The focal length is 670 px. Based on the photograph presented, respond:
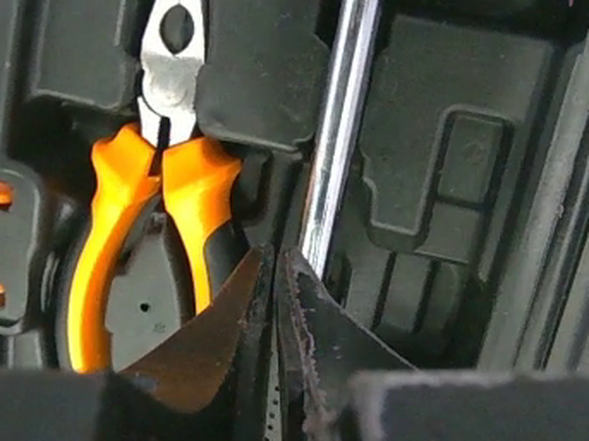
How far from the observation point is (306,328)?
0.319ft

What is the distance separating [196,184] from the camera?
17.6 centimetres

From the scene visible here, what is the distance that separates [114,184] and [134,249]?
2.2 cm

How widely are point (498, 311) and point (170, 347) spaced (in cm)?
10.0

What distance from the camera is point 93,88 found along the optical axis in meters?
0.173

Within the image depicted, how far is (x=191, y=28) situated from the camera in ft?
0.561

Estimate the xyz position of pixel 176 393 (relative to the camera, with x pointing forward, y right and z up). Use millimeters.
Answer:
(72, -13, -18)

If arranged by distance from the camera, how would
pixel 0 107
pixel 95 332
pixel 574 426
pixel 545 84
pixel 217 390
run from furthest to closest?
1. pixel 95 332
2. pixel 0 107
3. pixel 545 84
4. pixel 217 390
5. pixel 574 426

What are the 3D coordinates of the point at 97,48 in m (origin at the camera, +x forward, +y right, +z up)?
(0.170, -0.051, 0.044)

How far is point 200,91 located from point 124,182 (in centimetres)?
3.3

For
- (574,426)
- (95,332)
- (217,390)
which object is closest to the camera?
(574,426)

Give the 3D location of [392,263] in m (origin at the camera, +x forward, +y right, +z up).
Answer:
(0.192, 0.027, -0.012)

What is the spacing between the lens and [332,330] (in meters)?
0.096

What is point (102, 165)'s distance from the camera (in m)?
0.179

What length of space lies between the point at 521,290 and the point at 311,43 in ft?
0.254

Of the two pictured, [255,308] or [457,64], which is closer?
[255,308]

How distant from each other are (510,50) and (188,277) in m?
0.104

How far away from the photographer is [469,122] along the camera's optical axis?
0.524 ft

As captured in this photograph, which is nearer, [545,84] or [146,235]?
[545,84]

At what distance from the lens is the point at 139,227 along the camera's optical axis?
7.54 inches

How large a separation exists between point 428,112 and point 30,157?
10.7 cm

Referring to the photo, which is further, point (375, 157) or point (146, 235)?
point (146, 235)

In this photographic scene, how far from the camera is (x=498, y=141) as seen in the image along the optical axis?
160 millimetres
